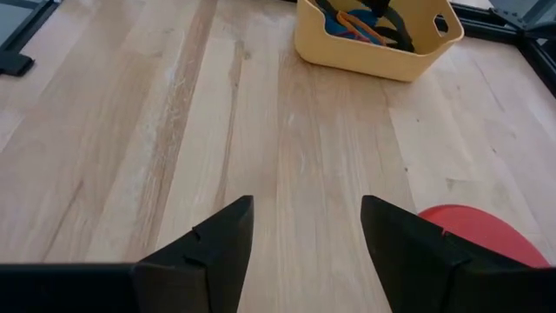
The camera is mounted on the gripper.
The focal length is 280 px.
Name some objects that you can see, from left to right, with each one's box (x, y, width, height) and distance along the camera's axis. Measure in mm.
- yellow plastic bin: [295, 0, 169, 82], 341 mm
- orange cable: [336, 10, 51, 36], 386 mm
- black strap: [374, 26, 40, 26], 400 mm
- red round plate: [419, 204, 131, 64], 247 mm
- black metal frame: [435, 0, 121, 97], 488 mm

